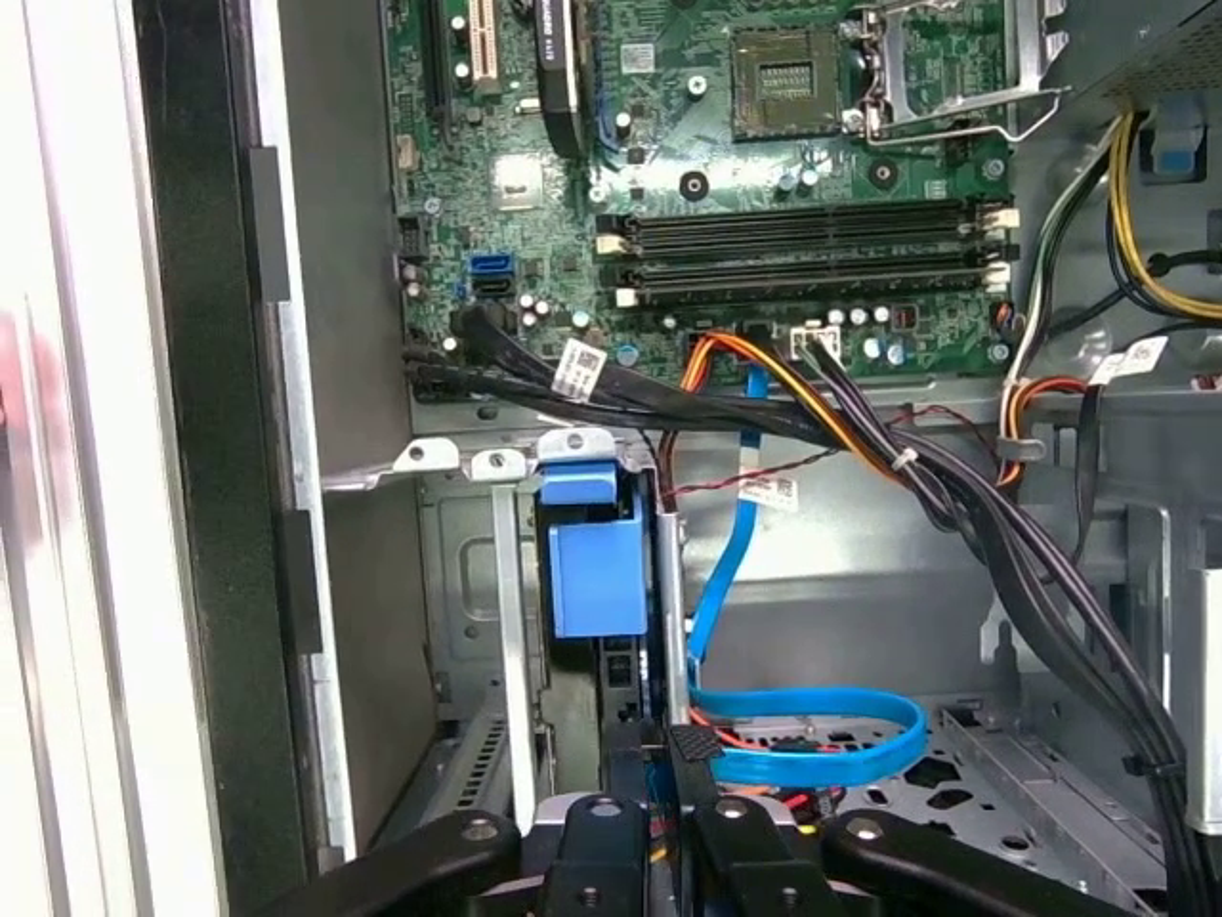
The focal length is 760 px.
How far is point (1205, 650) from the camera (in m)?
0.166
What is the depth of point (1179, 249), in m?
0.308
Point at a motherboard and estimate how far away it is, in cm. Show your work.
Location: (631, 176)
Edge pixels: (396, 190), (1009, 190)
Apparent span = 1009 - 396 = 613 px
Real span ≈ 24.5 cm
Distance = focal length × real span / apparent span = 760 × 24.5 / 613 = 30.4 cm
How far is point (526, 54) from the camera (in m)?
0.299
